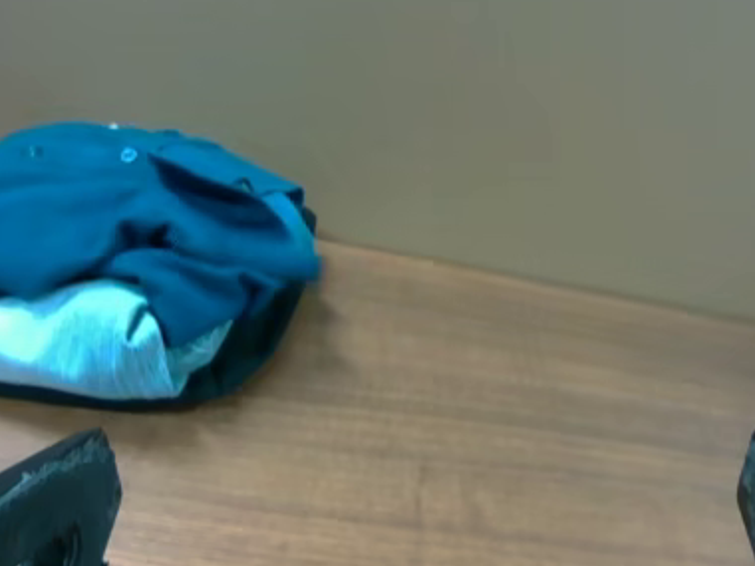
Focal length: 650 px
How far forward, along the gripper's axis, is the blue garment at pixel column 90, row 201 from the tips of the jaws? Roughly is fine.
0.29 metres

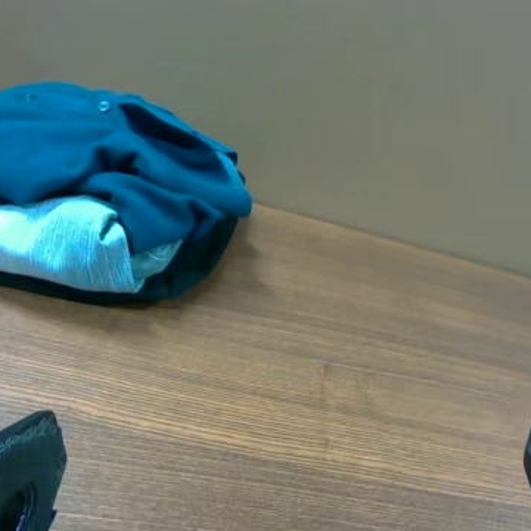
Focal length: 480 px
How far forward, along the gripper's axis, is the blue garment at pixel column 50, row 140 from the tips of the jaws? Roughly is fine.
0.28 metres

